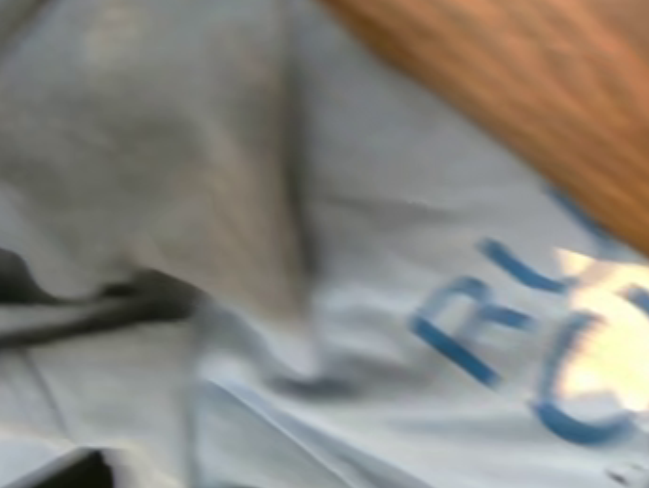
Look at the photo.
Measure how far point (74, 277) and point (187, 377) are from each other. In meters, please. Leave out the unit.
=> 0.045
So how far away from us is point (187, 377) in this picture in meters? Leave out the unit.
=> 0.195
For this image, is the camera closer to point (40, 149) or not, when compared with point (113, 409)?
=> yes
